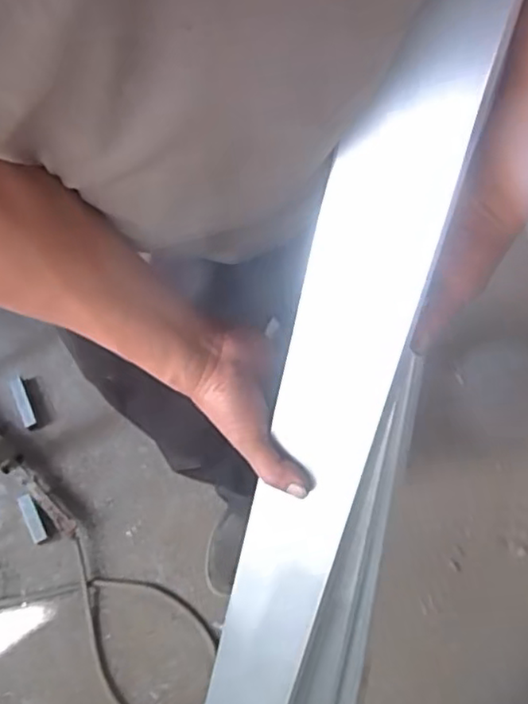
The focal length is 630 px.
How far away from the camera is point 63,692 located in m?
1.189

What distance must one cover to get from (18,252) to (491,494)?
1.158 m

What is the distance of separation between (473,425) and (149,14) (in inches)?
50.46

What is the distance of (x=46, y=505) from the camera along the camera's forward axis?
1322 millimetres

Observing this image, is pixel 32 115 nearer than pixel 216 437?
Yes

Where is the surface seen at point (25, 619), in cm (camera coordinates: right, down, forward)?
(-45.1, 51.0, 124.8)

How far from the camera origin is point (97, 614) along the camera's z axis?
1238mm

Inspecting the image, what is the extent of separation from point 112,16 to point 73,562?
3.994 ft

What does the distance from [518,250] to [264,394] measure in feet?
4.124

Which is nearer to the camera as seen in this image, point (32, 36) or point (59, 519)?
point (32, 36)

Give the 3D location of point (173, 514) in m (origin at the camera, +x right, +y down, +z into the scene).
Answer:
(-0.178, 0.327, 1.292)

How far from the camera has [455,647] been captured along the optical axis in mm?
1198

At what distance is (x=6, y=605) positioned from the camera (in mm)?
1259

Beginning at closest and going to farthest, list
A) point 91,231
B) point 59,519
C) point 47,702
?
point 91,231 < point 47,702 < point 59,519

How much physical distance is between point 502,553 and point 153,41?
1.241 metres

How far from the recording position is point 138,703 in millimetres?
1167

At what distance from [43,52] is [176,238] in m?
0.197

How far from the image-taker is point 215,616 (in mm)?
1202

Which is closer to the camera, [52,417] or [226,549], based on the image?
[226,549]

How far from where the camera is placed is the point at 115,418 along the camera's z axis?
138.8cm

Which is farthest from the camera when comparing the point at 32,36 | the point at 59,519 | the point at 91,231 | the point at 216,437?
the point at 59,519

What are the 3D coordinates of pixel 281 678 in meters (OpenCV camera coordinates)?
(0.018, 0.298, 0.577)

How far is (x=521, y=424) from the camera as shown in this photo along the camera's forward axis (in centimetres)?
139.2
